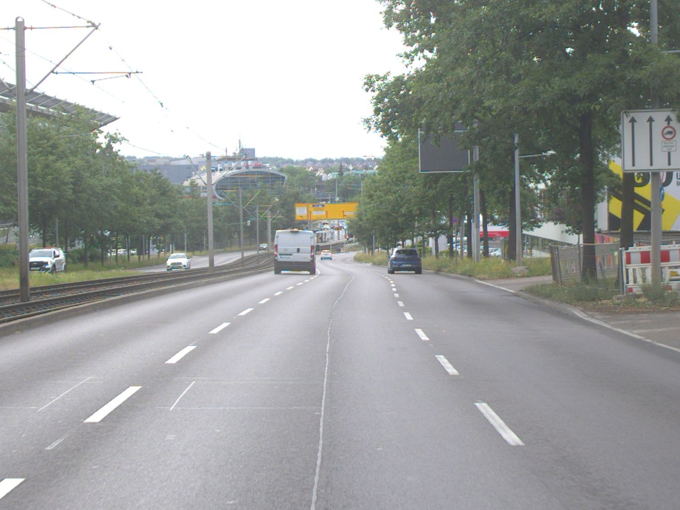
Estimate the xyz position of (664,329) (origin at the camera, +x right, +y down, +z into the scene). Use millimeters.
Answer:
(5280, 1214, 25730)

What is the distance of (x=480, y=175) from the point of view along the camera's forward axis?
79228 mm

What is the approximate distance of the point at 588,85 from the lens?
32155 mm

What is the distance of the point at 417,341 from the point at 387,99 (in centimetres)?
4371

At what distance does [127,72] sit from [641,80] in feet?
49.8

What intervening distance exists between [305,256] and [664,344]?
186 feet

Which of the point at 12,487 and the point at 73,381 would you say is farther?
the point at 73,381

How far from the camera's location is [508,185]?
251ft

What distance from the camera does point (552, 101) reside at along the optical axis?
3233 centimetres

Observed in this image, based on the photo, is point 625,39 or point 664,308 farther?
point 625,39

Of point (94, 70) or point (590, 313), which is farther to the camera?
point (94, 70)

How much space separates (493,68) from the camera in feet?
119

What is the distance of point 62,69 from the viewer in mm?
41549

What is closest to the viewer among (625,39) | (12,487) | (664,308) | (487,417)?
(12,487)

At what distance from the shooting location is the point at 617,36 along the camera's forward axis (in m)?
36.4

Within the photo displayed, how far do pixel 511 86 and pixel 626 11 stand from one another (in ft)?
24.9

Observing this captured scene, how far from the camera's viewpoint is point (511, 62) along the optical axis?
3549 centimetres

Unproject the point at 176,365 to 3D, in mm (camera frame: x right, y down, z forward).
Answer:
(-1879, 1264, 18160)

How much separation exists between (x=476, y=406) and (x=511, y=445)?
285 cm

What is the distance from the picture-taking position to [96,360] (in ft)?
61.3

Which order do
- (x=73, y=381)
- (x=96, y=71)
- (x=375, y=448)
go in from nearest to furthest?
1. (x=375, y=448)
2. (x=73, y=381)
3. (x=96, y=71)

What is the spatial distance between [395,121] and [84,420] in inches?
2091

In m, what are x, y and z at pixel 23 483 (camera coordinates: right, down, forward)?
(-1.93, 1.38, 9.58)
